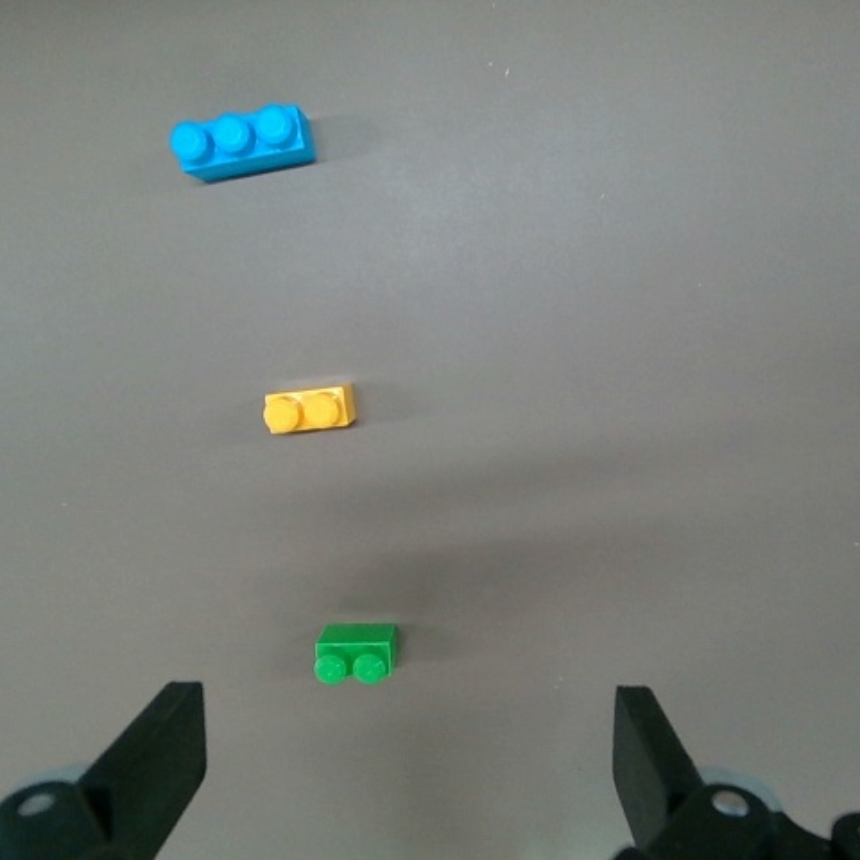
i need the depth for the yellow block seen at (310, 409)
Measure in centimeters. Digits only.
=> 53.7
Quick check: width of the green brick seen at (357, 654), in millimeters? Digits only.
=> 48
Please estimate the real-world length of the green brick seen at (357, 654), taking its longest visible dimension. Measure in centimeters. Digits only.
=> 6.8
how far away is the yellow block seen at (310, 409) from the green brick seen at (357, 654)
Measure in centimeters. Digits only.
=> 20.8
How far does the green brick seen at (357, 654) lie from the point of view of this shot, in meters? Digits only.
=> 0.575
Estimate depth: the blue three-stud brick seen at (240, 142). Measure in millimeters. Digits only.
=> 502
